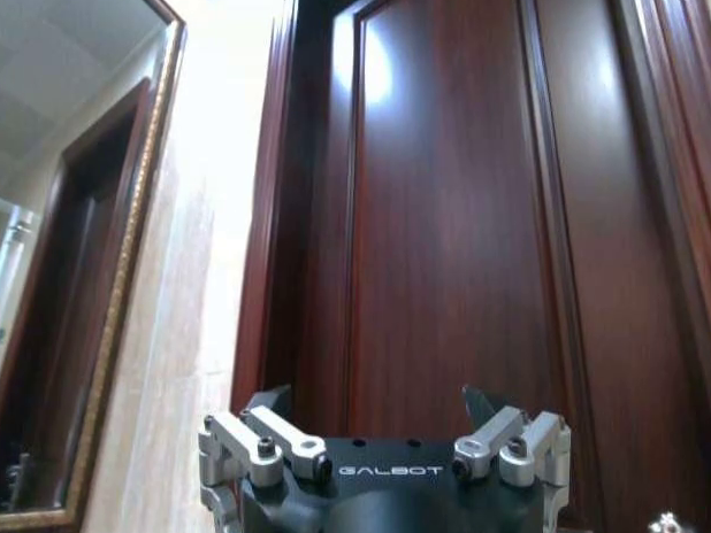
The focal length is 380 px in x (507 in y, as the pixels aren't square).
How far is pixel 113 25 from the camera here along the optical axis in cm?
166.4

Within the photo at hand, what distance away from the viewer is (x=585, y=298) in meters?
0.554

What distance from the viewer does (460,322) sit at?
653 mm

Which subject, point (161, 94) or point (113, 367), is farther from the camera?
point (161, 94)

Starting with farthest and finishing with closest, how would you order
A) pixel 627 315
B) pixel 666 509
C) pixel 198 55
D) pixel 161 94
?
pixel 198 55 > pixel 161 94 > pixel 627 315 > pixel 666 509

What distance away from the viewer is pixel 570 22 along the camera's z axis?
2.235 ft

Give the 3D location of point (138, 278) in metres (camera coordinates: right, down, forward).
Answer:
(-0.580, 0.025, 1.011)

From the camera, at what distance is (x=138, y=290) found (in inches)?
39.79

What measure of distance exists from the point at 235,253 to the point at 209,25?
2.355 ft

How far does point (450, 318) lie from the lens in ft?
2.185

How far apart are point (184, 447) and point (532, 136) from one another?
86.5 cm

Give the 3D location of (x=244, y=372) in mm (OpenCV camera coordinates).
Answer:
(-221, 160, 753)

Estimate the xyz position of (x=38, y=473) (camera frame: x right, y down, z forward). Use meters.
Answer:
(-1.189, 0.585, 1.410)

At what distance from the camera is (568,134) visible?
0.630 meters

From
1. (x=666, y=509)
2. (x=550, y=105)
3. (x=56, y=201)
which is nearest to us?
(x=666, y=509)

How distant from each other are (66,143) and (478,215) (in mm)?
2150

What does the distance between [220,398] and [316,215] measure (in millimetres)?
383

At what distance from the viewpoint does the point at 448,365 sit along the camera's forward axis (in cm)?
64.5

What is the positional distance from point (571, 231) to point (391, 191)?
0.357 m

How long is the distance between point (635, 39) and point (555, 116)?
143 mm

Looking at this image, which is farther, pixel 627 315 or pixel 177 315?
pixel 177 315

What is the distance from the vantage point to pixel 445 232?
2.350 feet

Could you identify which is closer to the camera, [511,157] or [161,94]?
[511,157]
